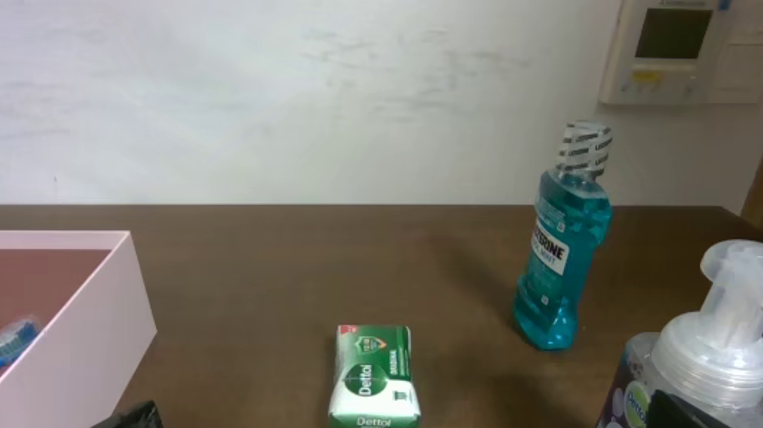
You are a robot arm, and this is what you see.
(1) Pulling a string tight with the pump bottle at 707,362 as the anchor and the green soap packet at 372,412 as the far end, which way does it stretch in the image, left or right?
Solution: left
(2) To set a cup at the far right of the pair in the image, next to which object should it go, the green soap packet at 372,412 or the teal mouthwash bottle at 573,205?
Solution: the teal mouthwash bottle
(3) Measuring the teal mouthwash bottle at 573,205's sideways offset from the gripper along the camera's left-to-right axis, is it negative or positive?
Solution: positive
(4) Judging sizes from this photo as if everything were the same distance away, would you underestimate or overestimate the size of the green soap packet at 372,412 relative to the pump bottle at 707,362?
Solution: underestimate
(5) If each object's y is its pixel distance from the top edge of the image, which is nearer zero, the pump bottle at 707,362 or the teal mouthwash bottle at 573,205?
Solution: the teal mouthwash bottle
